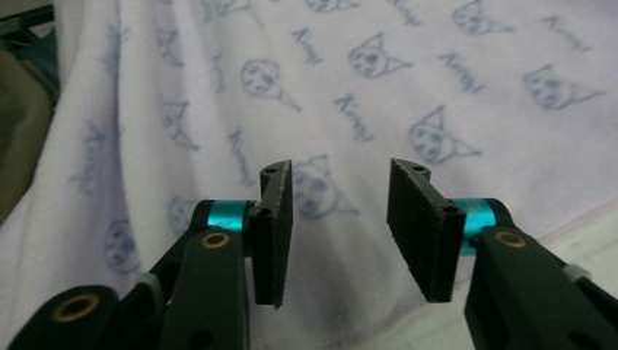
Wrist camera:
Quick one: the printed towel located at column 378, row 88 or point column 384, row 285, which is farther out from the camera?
printed towel located at column 378, row 88
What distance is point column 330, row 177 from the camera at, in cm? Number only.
13.3
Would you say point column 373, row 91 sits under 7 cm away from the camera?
no
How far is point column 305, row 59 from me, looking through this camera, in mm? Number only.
164
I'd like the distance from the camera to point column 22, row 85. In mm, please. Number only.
252
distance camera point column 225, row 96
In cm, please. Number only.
15.8
